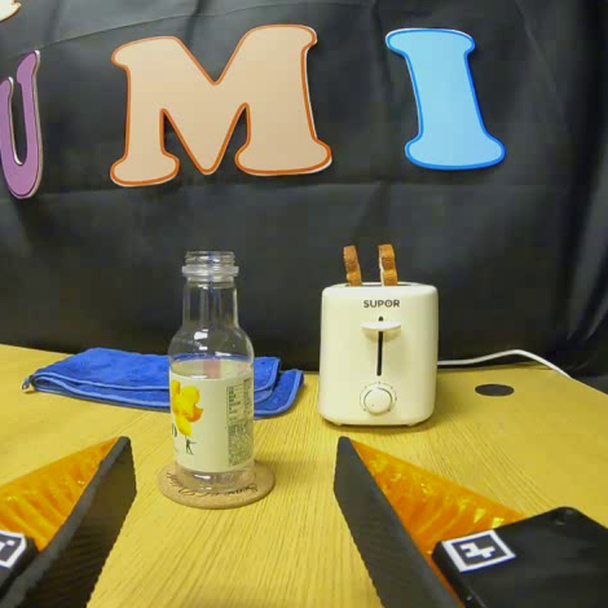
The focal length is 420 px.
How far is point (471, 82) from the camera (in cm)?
46.2
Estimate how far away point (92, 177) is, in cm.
60.6
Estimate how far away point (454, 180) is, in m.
0.48
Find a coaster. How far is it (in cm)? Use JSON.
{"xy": [208, 501], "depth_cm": 22.0}
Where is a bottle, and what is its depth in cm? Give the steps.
Location: (208, 352)
Edges: (170, 371), (252, 371)
Size in the image = 252 − 170 = 82 px
True size ≈ 4.8 cm
Distance = focal length × true size / size in the image = 420 × 4.8 / 82 = 24.6 cm
